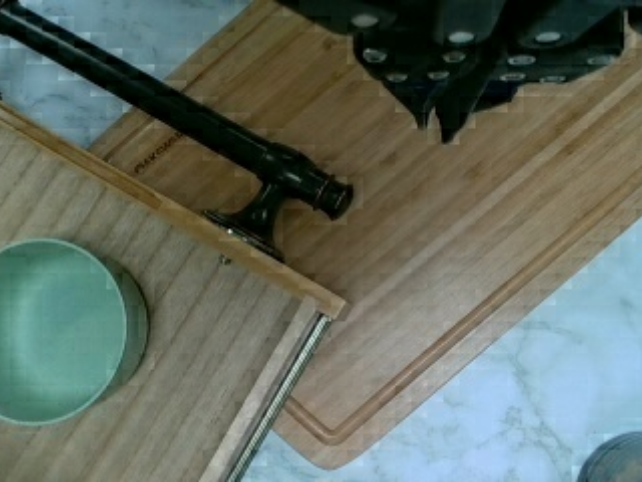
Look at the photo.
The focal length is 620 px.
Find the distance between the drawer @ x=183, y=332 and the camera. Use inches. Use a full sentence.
The drawer @ x=183, y=332 appears at a camera distance of 16.6 in.

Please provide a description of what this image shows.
The image shows an open wooden drawer with a black bar handle and a green bowl inside it, above a wooden cutting board on a marble-patterned surface, with part of a black gripper visible at the top.

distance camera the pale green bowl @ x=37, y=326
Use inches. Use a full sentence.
The depth of the pale green bowl @ x=37, y=326 is 16.8 in.

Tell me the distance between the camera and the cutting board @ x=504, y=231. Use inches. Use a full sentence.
The estimated depth of the cutting board @ x=504, y=231 from the camera is 16.7 in.

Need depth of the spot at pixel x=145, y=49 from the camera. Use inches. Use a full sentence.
From the viewpoint of this photo, the spot at pixel x=145, y=49 is 18.6 in away.

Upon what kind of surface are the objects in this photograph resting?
The wooden board rests on a pale, marble-patterned surface with grey veining.

